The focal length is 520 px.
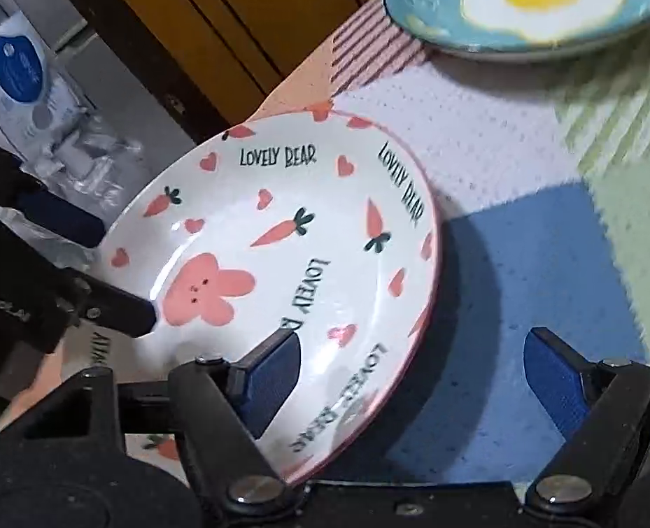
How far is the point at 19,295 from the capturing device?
168 millimetres

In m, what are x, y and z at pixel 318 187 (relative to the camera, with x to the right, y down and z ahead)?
(-0.004, -0.039, 0.264)

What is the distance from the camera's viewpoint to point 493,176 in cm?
23.1

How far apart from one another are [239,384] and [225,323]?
147 millimetres

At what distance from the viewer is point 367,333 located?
8.14 inches

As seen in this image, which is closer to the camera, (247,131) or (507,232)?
(507,232)

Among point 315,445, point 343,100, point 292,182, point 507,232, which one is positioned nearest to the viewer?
point 315,445

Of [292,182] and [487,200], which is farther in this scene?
[292,182]

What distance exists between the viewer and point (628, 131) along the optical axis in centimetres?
20.9

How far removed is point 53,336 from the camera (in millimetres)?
178

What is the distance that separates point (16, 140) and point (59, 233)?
4.323ft

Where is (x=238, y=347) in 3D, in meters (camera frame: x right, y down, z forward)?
(-0.041, 0.039, 0.238)

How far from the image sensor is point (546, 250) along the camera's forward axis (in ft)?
0.654

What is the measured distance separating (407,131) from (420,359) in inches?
5.20

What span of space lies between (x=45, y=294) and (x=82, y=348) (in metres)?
0.084

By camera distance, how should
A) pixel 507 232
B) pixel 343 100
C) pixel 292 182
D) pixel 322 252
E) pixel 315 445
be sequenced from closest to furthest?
pixel 315 445
pixel 507 232
pixel 322 252
pixel 292 182
pixel 343 100

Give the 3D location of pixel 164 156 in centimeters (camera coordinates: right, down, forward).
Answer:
(-42.4, -27.1, 130.2)

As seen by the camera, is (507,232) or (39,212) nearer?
(507,232)

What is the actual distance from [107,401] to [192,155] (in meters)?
0.232

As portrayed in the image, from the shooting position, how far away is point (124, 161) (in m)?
1.240

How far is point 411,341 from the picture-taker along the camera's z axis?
0.547 ft

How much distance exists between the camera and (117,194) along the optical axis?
1211 millimetres

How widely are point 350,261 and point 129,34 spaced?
0.371 m
